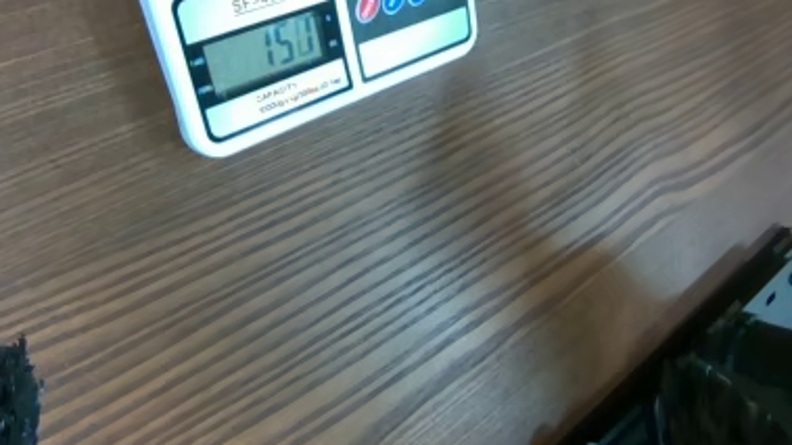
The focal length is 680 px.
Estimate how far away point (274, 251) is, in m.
0.289
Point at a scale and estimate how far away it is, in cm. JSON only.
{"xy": [308, 9], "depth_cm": 26.6}
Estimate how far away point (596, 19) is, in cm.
40.2
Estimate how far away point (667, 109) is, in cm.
45.2
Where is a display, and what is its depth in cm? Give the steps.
Pixel: (278, 49)
Opposite edges: (257, 27), (274, 78)
Span in pixels = √((274 - 257)² + (78 - 27)²) = 54 px
Physical span ≈ 2.1 cm
Distance from the camera = focal length · physical span / span in pixels = 680 · 2.1 / 54 = 26.4 cm
